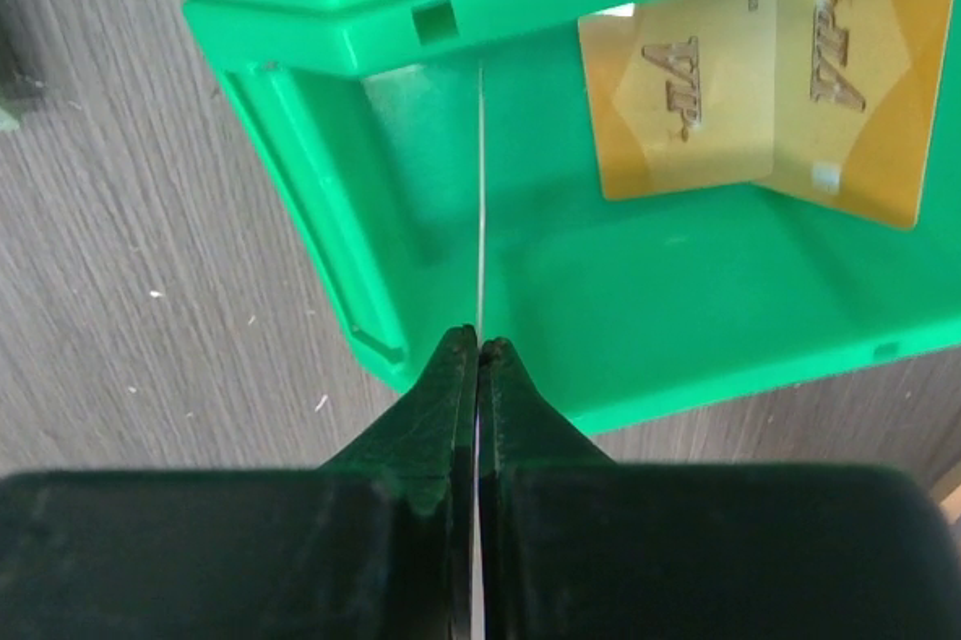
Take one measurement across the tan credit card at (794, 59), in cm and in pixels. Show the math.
Actual size ≈ 9.0 cm
Edge pixels: (580, 39), (938, 74)
Apparent size = √((938 - 580)² + (74 - 39)²) = 360 px
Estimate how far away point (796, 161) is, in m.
0.213
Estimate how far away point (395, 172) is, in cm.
21.8
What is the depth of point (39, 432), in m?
0.273
